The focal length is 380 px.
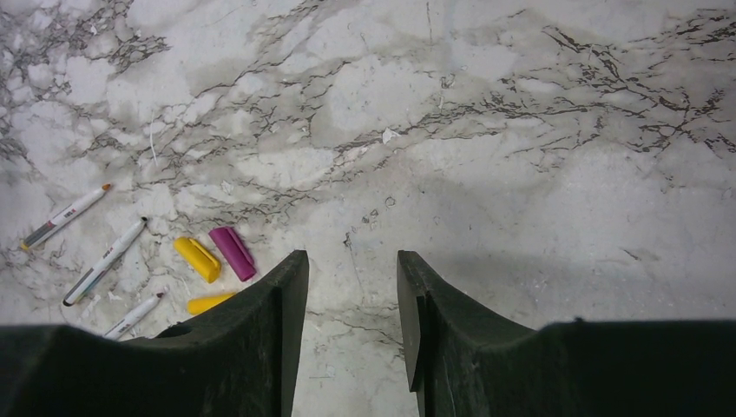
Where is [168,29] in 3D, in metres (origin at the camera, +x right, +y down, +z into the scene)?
(-0.150, -0.134, 0.276)

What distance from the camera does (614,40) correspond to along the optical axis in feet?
0.56

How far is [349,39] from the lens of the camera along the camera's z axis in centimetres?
22.0

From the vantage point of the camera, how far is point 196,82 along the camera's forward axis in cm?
26.8

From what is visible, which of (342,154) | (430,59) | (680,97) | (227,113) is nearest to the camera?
(680,97)

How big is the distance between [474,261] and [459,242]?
0.01m

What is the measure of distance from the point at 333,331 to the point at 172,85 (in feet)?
0.70

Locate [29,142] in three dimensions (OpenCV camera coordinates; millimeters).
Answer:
(-325, -66, 353)

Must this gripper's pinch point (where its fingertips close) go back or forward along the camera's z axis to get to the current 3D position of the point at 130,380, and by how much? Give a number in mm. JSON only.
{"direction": "back", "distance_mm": 107}

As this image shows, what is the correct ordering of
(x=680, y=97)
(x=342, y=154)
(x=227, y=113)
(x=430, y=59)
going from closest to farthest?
(x=680, y=97)
(x=430, y=59)
(x=342, y=154)
(x=227, y=113)

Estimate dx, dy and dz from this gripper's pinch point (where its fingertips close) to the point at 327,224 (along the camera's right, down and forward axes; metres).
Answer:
(-0.020, -0.010, 0.083)

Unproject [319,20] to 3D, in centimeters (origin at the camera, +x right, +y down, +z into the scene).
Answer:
(-3.1, -11.6, 22.7)

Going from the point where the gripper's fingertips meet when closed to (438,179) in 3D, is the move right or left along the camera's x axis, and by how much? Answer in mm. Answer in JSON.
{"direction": "right", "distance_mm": 44}

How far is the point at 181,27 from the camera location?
271 millimetres

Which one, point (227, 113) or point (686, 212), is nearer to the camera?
point (686, 212)

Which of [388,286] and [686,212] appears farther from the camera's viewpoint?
[388,286]

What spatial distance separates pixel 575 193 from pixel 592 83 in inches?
2.02

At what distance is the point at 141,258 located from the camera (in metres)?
0.30

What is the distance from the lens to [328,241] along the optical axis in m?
0.23

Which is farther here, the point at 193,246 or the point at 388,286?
the point at 193,246

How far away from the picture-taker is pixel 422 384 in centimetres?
9.5

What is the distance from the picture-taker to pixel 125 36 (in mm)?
295

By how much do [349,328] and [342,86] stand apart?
0.479 ft

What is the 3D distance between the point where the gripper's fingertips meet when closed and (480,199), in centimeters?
8.3

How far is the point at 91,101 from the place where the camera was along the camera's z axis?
0.32 metres

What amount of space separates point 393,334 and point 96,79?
317mm

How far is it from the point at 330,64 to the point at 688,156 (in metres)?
0.19
